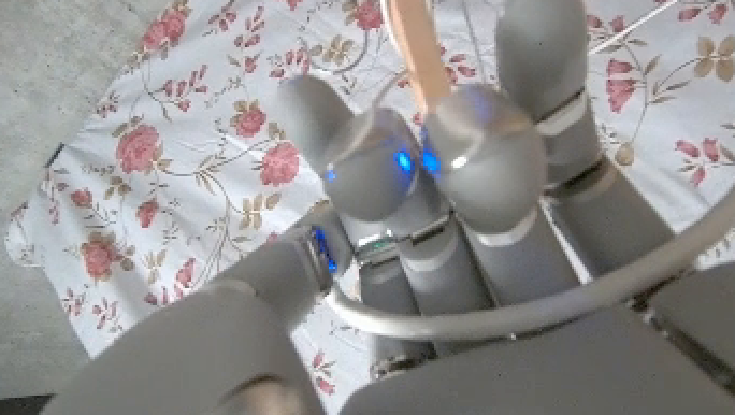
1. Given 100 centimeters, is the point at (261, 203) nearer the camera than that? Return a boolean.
True
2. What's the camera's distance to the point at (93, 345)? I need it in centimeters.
Approx. 70.5 centimeters
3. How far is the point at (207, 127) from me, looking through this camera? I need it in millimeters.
Approx. 733 millimeters
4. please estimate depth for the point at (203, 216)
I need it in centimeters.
Approx. 68.2 centimeters
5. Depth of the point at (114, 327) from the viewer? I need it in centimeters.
Approx. 68.4 centimeters
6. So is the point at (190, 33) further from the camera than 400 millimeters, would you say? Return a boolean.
True
